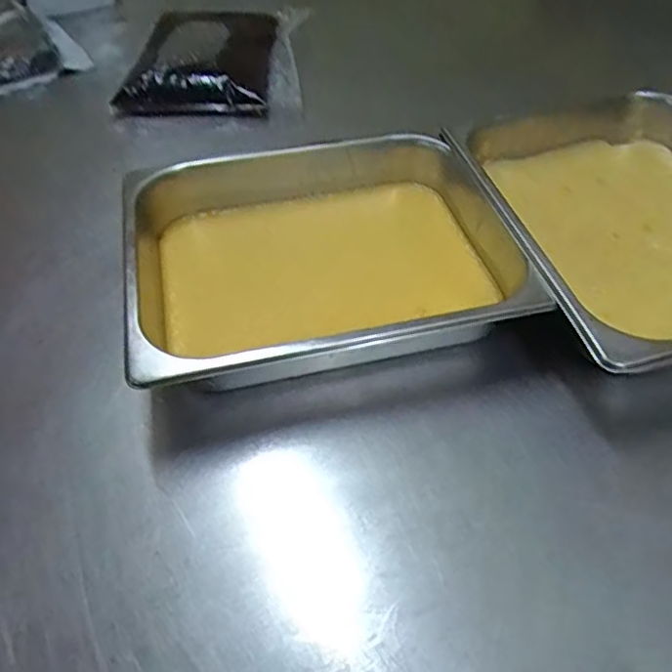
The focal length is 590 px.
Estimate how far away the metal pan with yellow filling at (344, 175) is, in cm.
50.6
